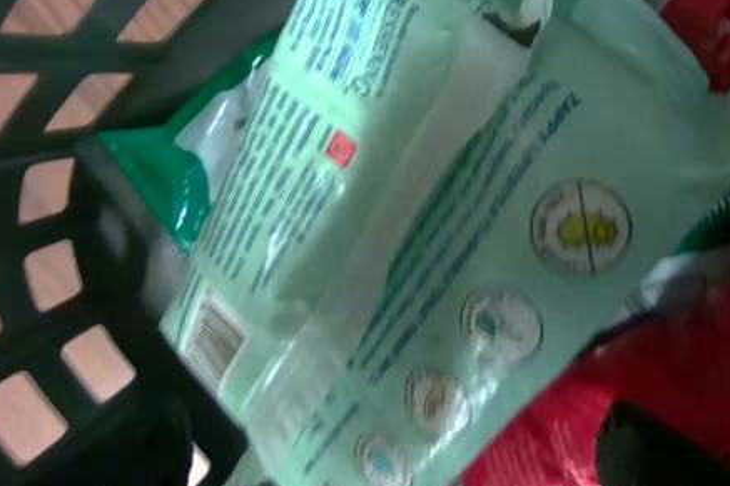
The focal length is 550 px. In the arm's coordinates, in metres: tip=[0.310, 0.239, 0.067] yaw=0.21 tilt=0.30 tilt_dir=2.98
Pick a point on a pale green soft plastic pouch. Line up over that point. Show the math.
Pale green soft plastic pouch: at (470, 237)
Spot straight below the gripper: (385, 428)
Error right in the image ≈ 0.013 m
Error up in the image ≈ 0.036 m
Image right, in the arm's axes = (cos(yaw), sin(yaw)) = (cos(0.21), sin(0.21)) = (0.978, 0.208)
Image up, in the arm's axes = (-sin(yaw), cos(yaw)) = (-0.208, 0.978)
Move = error right × image right + error up × image up = 0.013 × (0.978, 0.208) + 0.036 × (-0.208, 0.978) = (0.005, 0.038) m
Target = tip + move = (0.310, 0.239) + (0.005, 0.038) = (0.315, 0.277) m
Length of the move = √(0.005² + 0.038²) = 0.038 m
Lined up before the move (within 0.02 m)? 0.038 ≥ 0.02, so no
